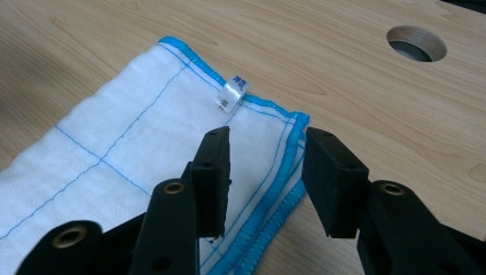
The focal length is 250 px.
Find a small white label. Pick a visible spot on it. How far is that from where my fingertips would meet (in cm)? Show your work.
Where the fingertips would meet: pixel (262, 151), depth ≈ 11.2 cm
Small white label: pixel (232, 91), depth ≈ 15.5 cm
Ahead = object depth - fingertip depth = 15.5 - 11.2 = 4.3 cm
Right of the fingertips ≈ -1.5 cm
Down from the fingertips ≈ -3.5 cm
Distance = sqrt(ahead^2 + right^2 + down^2) = sqrt(4.3^2 + (-1.5)^2 + (-3.5)^2) = 5.7 cm
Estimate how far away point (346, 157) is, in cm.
7.5
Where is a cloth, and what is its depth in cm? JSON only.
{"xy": [126, 138], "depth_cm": 14.7}
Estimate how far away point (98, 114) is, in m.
0.148
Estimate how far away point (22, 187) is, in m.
0.135
